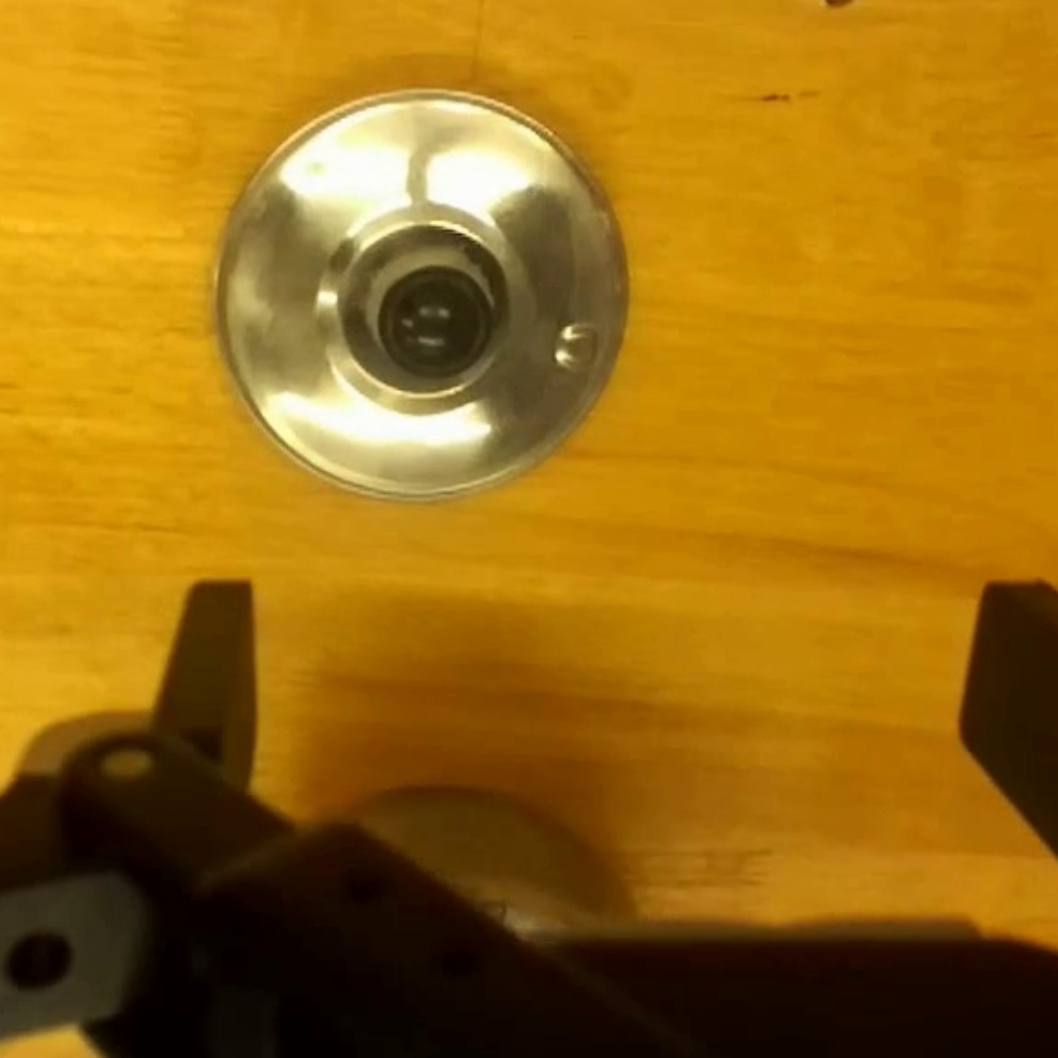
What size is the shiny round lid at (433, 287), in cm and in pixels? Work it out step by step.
Real size ≈ 9.3 cm
Endpoints: (237, 386), (604, 202)
Size in the image = √((604 − 237)² + (386 − 202)²) = 411 px
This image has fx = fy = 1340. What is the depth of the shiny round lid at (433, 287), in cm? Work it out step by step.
Depth = focal length × real size / size in the image = 1340 × 9.3 / 411 = 30.3 cm
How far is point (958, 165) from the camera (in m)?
0.310
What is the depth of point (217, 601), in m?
0.148
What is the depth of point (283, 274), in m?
0.302
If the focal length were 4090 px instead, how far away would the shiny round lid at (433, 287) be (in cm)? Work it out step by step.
Depth = focal length × real size / size in the image = 4090 × 9.3 / 411 = 92.5 cm
